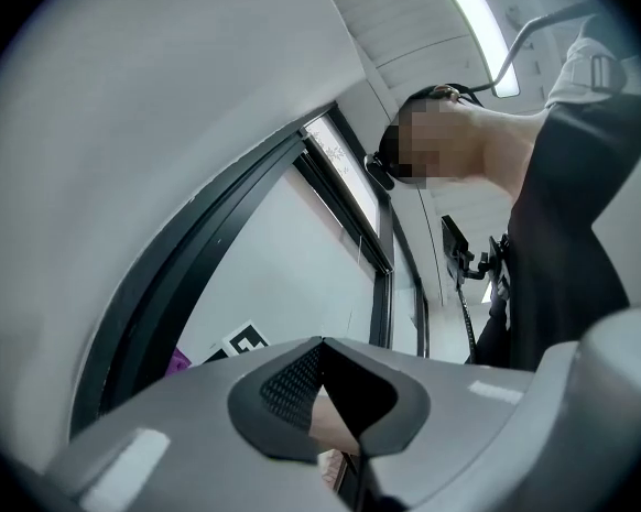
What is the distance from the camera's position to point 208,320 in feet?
0.918

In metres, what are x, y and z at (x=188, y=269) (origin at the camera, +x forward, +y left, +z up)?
(0.214, 0.199, -0.019)

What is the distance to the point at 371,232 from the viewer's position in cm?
77.7

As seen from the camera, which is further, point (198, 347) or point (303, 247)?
point (303, 247)

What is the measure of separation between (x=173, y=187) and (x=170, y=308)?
170 millimetres

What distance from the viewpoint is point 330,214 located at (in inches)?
28.57

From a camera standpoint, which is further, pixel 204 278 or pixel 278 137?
pixel 278 137

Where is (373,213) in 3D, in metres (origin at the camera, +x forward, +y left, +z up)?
(1.473, -0.492, 0.400)

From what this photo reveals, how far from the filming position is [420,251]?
86.94 inches

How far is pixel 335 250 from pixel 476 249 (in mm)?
2670

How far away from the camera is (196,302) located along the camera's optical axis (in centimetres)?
21.4

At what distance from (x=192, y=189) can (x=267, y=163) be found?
0.217m

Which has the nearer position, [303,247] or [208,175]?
[208,175]

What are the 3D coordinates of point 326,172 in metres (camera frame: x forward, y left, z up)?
(0.583, -0.022, 0.313)

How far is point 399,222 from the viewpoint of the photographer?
1.901m

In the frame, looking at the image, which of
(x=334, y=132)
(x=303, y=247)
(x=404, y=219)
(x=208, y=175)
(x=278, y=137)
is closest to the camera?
(x=208, y=175)

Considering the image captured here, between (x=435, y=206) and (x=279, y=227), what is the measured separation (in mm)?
1942

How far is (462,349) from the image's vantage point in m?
2.501

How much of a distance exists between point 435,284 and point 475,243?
1.140 metres

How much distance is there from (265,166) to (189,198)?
8.48 inches

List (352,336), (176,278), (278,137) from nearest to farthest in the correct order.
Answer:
1. (176,278)
2. (278,137)
3. (352,336)

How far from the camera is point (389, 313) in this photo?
920 millimetres

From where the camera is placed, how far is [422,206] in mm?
1640
